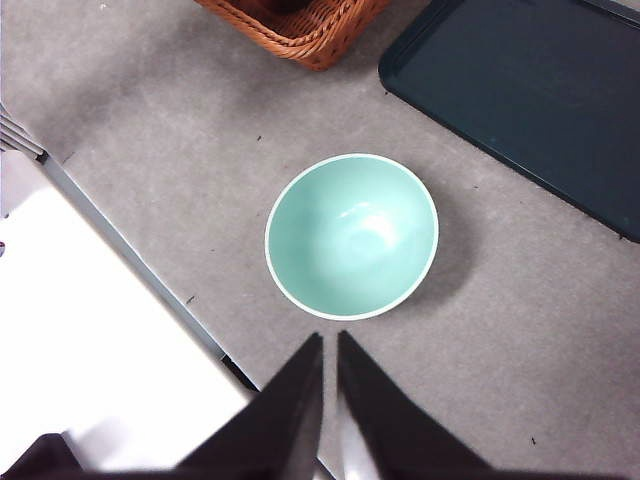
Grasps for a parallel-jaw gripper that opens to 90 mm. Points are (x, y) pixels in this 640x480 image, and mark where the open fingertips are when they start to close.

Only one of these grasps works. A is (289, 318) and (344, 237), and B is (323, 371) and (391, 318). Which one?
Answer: A

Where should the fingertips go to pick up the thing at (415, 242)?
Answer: [[275, 294], [346, 251]]

